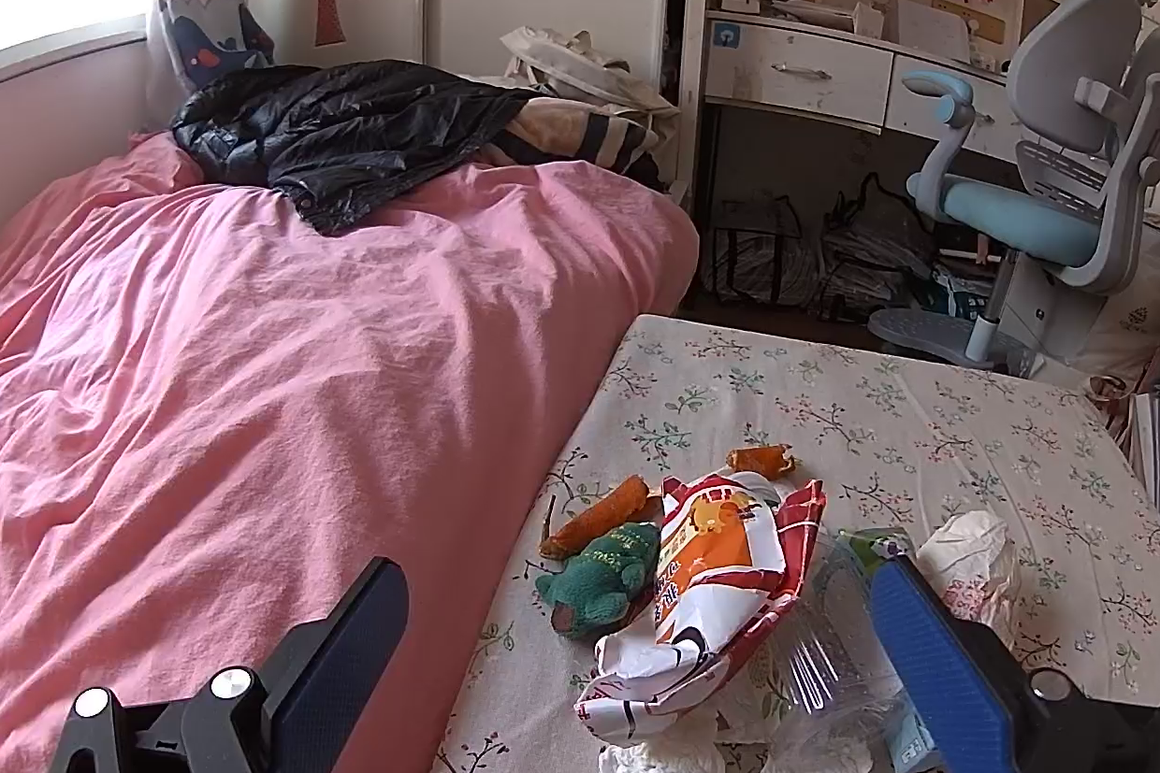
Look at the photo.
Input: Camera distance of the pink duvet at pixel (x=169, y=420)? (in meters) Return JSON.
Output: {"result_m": 0.27}
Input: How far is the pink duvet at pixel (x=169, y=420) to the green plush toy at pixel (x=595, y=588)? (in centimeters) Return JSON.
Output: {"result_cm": 28}
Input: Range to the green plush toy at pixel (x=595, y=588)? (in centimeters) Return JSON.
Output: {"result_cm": 25}
